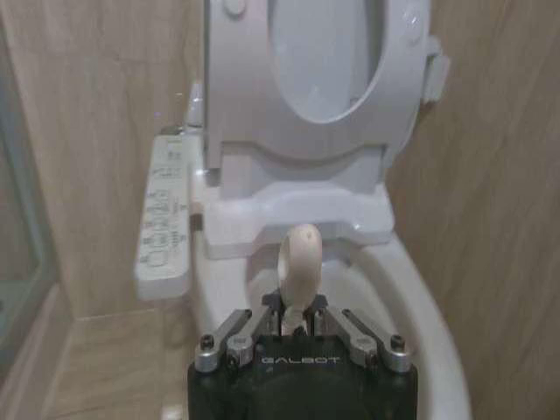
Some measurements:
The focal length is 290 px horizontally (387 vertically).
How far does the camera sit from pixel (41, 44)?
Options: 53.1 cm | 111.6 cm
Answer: 53.1 cm
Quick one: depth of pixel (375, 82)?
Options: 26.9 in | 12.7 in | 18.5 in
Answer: 18.5 in
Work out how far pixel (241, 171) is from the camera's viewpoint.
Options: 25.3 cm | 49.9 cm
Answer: 49.9 cm
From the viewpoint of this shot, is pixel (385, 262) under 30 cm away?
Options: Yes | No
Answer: No
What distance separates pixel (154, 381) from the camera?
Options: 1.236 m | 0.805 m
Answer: 0.805 m
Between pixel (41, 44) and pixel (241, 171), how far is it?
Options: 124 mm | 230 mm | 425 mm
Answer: 425 mm
